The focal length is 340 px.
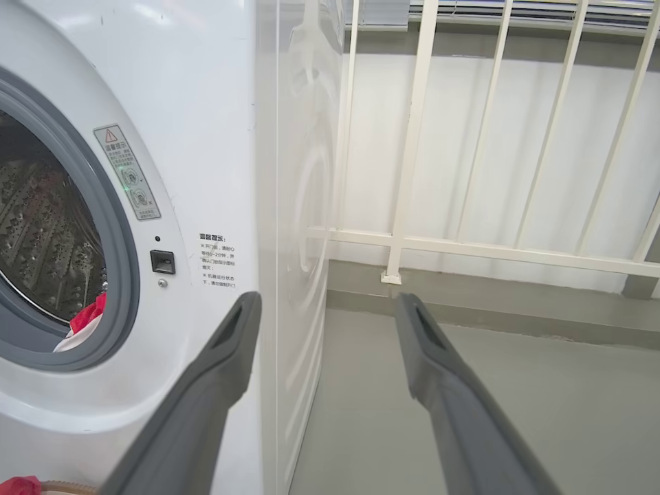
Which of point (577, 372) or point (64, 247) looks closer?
point (64, 247)

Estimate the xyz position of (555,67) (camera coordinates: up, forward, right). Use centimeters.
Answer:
(58.7, 113.8, 73.4)

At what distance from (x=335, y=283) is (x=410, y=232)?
1.203ft

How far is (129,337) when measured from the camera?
356 mm

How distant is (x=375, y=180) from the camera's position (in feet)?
4.30

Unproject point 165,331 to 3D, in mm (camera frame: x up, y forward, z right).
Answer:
(-88, 343, -175)

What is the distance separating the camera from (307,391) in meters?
0.65

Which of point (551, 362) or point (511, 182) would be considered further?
point (511, 182)

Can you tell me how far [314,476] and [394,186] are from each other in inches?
39.42

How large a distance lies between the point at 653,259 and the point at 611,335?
37.6cm

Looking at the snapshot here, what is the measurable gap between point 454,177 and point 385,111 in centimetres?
35.1

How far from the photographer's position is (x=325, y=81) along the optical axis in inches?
18.67

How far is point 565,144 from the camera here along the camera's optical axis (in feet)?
3.92

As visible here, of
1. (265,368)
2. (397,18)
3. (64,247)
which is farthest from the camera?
(397,18)

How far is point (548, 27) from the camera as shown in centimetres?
110.0

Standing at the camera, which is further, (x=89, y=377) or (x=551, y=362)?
(x=551, y=362)

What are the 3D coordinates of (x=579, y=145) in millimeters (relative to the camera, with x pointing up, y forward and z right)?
(350, 1189, 857)

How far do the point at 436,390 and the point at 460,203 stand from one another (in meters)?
1.33

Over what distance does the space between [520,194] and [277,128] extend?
122.2 cm

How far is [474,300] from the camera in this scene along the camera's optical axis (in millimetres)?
1219

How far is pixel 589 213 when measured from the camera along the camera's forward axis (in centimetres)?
115.5

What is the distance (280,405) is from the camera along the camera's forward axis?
1.360 feet

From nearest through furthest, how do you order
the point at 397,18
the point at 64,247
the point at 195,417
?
1. the point at 195,417
2. the point at 64,247
3. the point at 397,18
